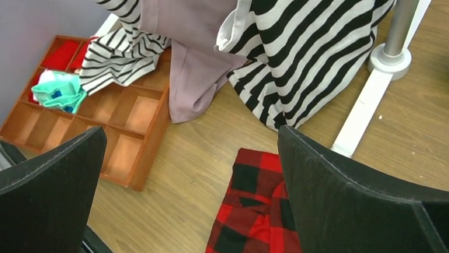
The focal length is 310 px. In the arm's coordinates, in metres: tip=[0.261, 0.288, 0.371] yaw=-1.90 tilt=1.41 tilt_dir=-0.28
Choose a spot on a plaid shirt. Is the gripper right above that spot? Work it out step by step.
Plaid shirt: at (252, 244)
Spot straight below the gripper: (268, 223)
Offset right in the picture ≈ -0.024 m
Offset up in the picture ≈ -0.024 m
Picture right, in the arm's axes = (cos(yaw), sin(yaw)) = (cos(-1.90), sin(-1.90)) = (-0.323, -0.946)
Picture up, in the arm's axes = (-sin(yaw), cos(yaw)) = (0.946, -0.323)
Move = offset right * picture right + offset up * picture up = -0.024 * (-0.323, -0.946) + (-0.024) * (0.946, -0.323) = (-0.015, 0.030) m
Goal = tip + move = (0.261, 0.288) + (-0.015, 0.030) = (0.246, 0.318) m
Length of the move = sqrt((-0.015)^2 + 0.030^2) = 0.034 m
Lined up (within 0.02 m)? 0.034 >= 0.02, so no
